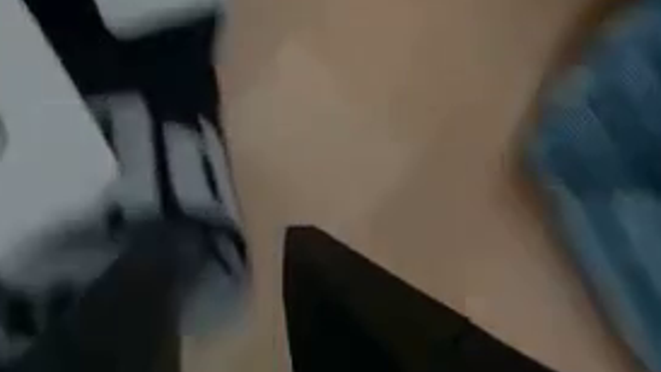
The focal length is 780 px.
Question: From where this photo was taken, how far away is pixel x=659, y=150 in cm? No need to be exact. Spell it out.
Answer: twenty centimetres

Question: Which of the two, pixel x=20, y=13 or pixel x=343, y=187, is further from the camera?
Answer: pixel x=343, y=187

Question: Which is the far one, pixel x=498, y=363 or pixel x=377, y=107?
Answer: pixel x=377, y=107

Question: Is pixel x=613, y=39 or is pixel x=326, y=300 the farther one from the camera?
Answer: pixel x=613, y=39

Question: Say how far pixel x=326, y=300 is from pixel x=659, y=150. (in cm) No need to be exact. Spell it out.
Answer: thirteen centimetres

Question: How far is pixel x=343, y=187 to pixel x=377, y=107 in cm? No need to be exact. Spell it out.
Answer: two centimetres

